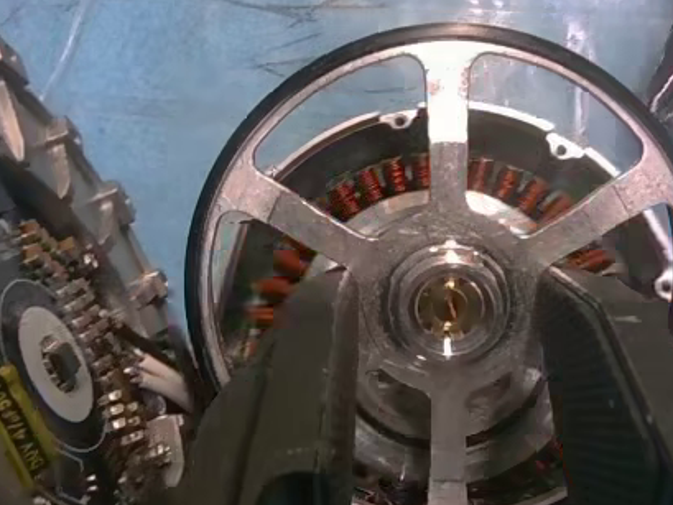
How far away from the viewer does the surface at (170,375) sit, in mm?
114 millimeters

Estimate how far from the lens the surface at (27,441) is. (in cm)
8.5 centimeters

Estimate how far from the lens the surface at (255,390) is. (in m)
0.070 meters

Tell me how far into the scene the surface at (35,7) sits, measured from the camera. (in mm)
195 millimeters

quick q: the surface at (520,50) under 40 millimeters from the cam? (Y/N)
N

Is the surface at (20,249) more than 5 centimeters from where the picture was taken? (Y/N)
Y

